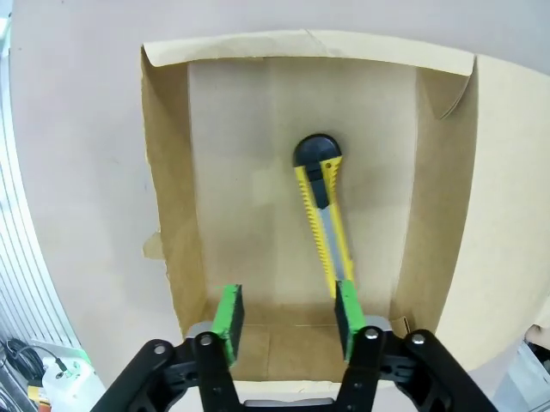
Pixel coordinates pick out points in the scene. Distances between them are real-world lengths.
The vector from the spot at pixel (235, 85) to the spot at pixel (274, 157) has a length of 6.5 centimeters.
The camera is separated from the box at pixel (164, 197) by 18.9 centimeters.
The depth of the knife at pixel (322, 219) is 23.1 centimeters.
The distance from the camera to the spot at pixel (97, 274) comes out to 28.5 centimeters.
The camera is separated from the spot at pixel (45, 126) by 23.9 centimeters.
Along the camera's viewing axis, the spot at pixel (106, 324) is 30.7 centimeters out.
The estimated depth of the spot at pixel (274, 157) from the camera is 24.3 centimeters.
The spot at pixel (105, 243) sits 27.4 centimeters from the camera.
